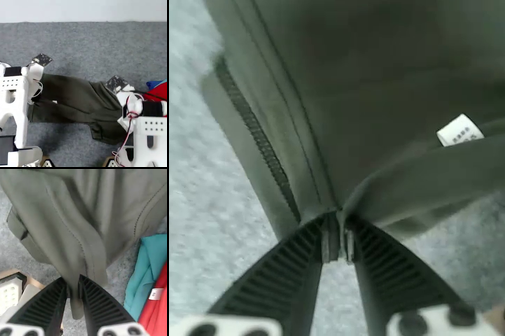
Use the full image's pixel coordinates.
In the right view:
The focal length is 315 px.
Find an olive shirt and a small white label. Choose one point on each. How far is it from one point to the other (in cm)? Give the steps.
Olive shirt: at (401, 105), depth: about 15.9 cm
Small white label: at (459, 130), depth: about 16.0 cm
Gap across the image: about 3.2 cm
Depth gap = 16.0 - 15.9 = 0.1 cm
Total distance = sqrt(gap across the image^2 + depth gap^2) = sqrt(3.2^2 + 0.1^2) = 3.2 cm
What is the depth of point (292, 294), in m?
0.088
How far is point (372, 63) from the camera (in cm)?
15.3
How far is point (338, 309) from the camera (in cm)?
22.2
